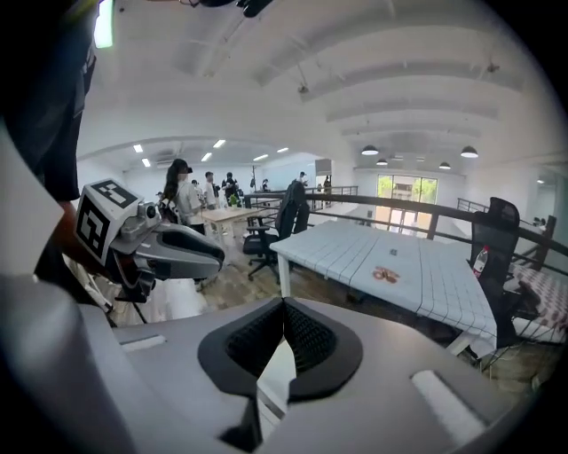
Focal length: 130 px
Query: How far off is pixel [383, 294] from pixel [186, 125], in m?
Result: It comes to 3.06 m.
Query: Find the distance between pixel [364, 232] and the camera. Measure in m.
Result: About 0.99 m.
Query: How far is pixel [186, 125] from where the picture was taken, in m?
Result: It's about 1.60 m away.
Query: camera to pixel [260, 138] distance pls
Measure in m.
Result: About 2.62 m.
